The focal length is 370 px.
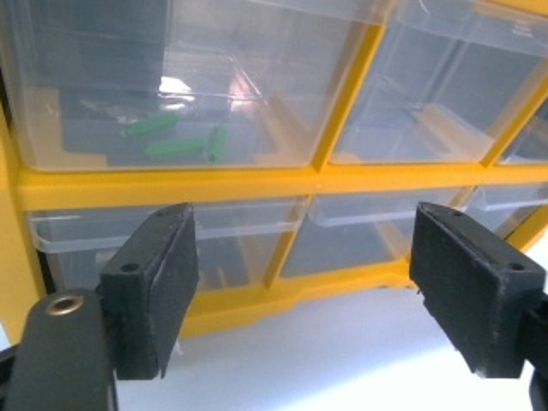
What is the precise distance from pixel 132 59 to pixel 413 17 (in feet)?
0.307

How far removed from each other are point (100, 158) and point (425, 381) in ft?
0.789

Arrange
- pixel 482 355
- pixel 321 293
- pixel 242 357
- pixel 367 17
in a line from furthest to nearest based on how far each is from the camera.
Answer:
pixel 321 293 > pixel 242 357 > pixel 367 17 > pixel 482 355

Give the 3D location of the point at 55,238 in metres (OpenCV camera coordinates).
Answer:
(-0.083, 0.013, 0.139)

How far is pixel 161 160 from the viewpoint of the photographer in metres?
0.142

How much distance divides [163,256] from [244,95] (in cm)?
7.9

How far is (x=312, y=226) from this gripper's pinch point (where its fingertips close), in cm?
10.0

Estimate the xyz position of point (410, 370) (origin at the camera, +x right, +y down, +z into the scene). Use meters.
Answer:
(0.091, 0.111, 0.249)

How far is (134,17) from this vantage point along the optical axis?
0.346 ft

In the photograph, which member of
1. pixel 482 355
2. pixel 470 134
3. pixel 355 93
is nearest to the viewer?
pixel 482 355

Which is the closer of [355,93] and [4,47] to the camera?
[4,47]

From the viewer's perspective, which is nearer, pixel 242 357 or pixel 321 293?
pixel 242 357

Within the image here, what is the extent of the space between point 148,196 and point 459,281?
0.110 m

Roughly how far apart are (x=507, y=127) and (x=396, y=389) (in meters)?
0.172

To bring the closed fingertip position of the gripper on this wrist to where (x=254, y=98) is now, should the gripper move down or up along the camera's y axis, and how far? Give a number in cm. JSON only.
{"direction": "up", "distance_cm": 4.7}

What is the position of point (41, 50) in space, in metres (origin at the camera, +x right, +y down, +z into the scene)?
(-0.065, -0.043, 0.102)

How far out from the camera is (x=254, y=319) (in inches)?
9.35

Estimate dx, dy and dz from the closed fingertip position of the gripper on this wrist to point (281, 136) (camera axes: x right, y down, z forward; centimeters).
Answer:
(-0.5, -3.6, 4.2)

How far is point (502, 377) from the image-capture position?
2.95 inches

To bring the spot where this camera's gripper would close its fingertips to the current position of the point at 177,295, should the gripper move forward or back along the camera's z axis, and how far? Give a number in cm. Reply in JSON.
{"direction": "back", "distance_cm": 2.8}

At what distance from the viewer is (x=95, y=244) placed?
0.146 meters

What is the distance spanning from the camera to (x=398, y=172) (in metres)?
0.196

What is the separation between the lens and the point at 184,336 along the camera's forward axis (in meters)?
0.221

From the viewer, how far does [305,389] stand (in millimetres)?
220

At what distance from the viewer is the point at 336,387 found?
0.744 ft
